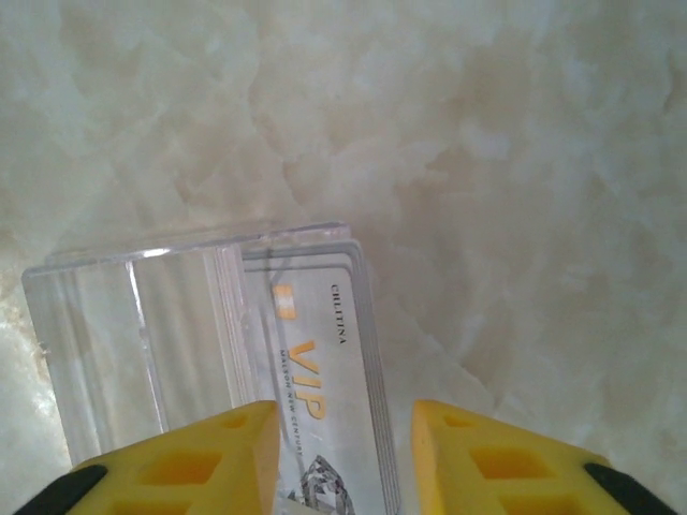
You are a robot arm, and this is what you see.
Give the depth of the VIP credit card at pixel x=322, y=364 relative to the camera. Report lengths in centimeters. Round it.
13 centimeters
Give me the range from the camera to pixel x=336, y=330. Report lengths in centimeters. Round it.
13 centimeters
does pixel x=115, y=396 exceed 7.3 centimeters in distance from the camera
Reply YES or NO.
YES
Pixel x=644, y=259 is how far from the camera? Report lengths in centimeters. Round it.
21 centimeters
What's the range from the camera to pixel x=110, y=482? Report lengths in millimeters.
60 millimeters
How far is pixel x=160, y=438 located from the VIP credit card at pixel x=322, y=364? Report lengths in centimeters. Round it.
6 centimeters
